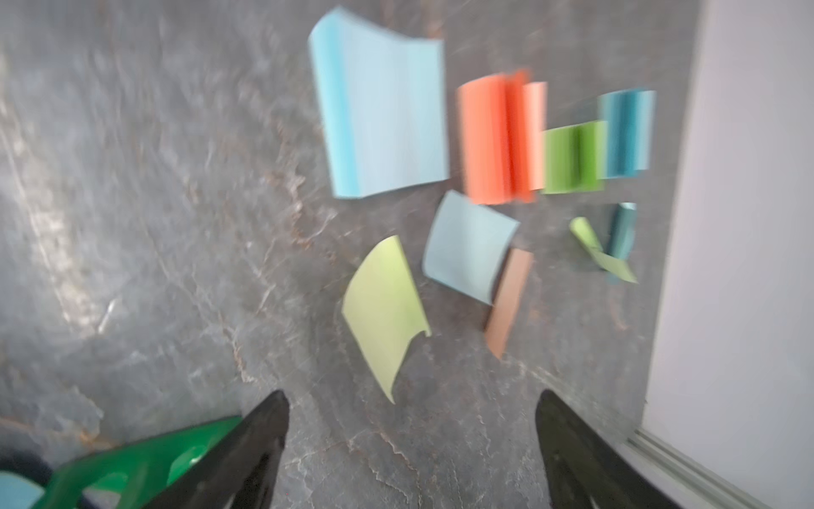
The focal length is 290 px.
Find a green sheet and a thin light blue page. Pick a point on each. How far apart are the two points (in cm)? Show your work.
Green sheet: pixel (383, 310), depth: about 20.2 cm
Thin light blue page: pixel (470, 232), depth: about 22.7 cm
Gap in the image plane: about 8.6 cm
Depth gap = 22.7 - 20.2 = 2.5 cm
Straight-line distance = sqrt(gap in the image plane^2 + depth gap^2) = sqrt(8.6^2 + 2.5^2) = 9.0 cm
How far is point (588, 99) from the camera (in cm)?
27.4
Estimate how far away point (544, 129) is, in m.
0.252
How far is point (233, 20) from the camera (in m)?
0.134
